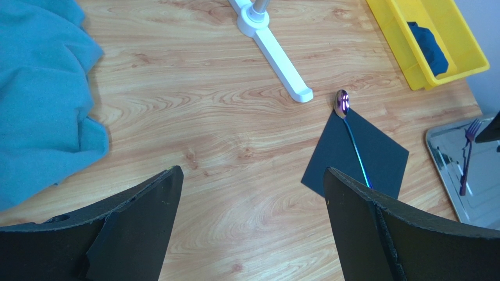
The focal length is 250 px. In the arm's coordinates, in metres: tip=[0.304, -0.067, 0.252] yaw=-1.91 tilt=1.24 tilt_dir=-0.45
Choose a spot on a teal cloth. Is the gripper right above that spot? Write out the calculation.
Teal cloth: pixel (52, 137)
Spot straight below the gripper: (200, 210)
Error right in the image: about -0.183 m
Error up in the image: about 0.070 m
Image right, in the arm's axes = (cos(yaw), sin(yaw)) = (cos(-1.91), sin(-1.91)) = (-0.333, -0.943)
Image up, in the arm's axes = (-sin(yaw), cos(yaw)) = (0.943, -0.333)
Move = error right * image right + error up * image up = -0.183 * (-0.333, -0.943) + 0.070 * (0.943, -0.333) = (0.127, 0.149) m
New position = tip + move = (0.304, -0.067) + (0.127, 0.149) = (0.431, 0.082) m
Distance to move = sqrt(0.127^2 + 0.149^2) = 0.196 m
Lined up (within 0.02 m)? 0.196 >= 0.02, so no
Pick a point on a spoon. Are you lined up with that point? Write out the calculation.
Spoon: pixel (341, 106)
Spot straight below the gripper: (200, 210)
Error right in the image: about 0.252 m
Error up in the image: about 0.203 m
Image right, in the arm's axes = (cos(yaw), sin(yaw)) = (cos(-1.91), sin(-1.91)) = (-0.333, -0.943)
Image up, in the arm's axes = (-sin(yaw), cos(yaw)) = (0.943, -0.333)
Move = error right * image right + error up * image up = 0.252 * (-0.333, -0.943) + 0.203 * (0.943, -0.333) = (0.108, -0.305) m
New position = tip + move = (0.304, -0.067) + (0.108, -0.305) = (0.412, -0.372) m
Distance to move = sqrt(0.108^2 + (-0.305)^2) = 0.324 m
Lined up (within 0.02 m)? 0.324 >= 0.02, so no
